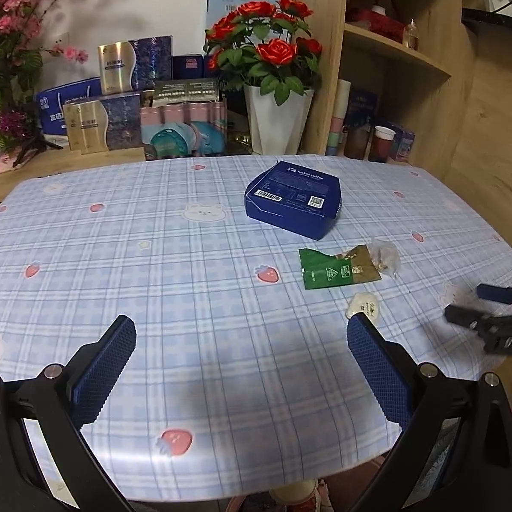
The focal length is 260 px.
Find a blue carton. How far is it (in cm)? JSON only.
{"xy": [294, 198], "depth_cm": 37.9}
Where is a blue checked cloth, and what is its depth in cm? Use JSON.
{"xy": [242, 391], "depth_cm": 20.1}
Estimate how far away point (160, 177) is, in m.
0.49
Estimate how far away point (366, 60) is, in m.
0.74
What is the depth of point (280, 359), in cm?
22.7
